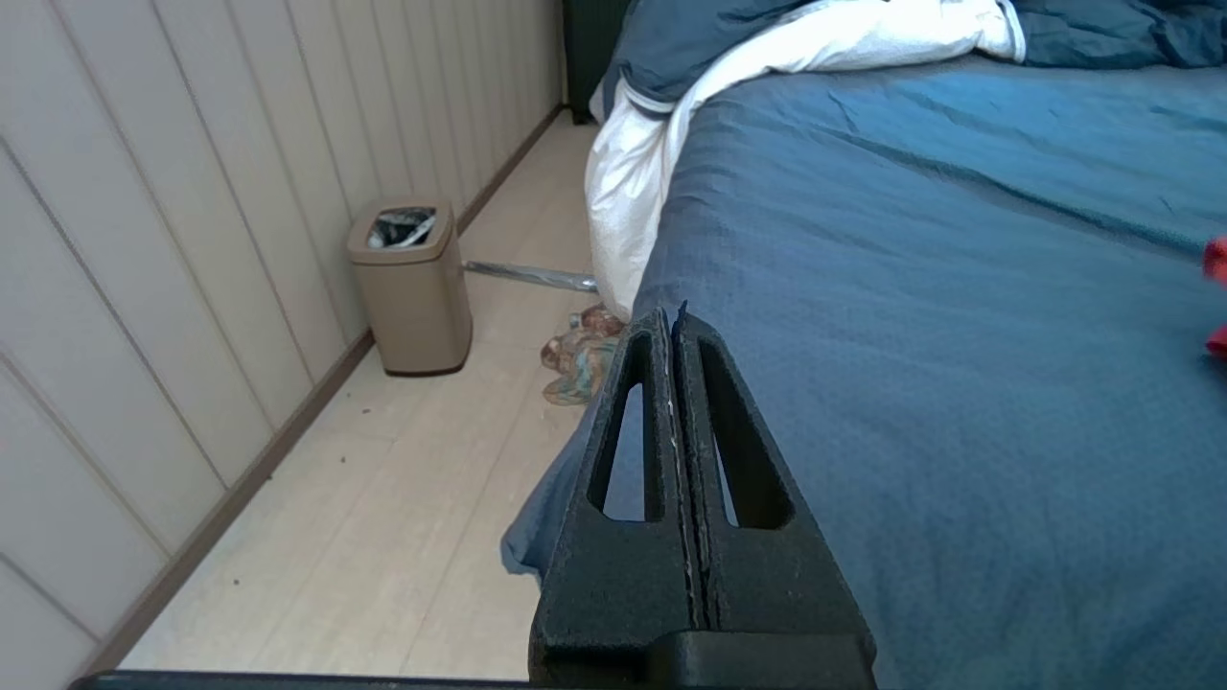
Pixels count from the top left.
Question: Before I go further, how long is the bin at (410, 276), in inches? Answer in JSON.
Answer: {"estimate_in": 12.0}

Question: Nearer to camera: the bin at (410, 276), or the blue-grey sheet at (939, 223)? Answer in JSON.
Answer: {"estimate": "blue-grey sheet"}

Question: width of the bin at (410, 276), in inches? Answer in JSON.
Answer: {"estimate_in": 6.3}

